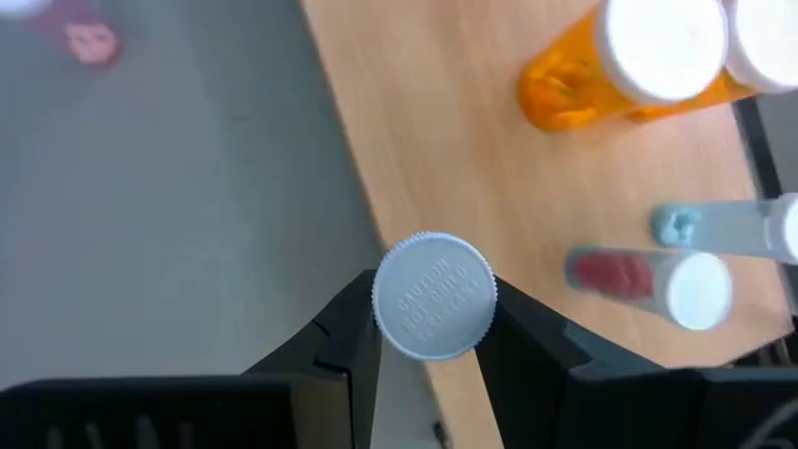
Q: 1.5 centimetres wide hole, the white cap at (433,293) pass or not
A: no
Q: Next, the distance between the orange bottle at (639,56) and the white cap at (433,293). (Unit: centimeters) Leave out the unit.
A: 10.2
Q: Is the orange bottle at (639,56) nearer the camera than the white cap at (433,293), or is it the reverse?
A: white cap
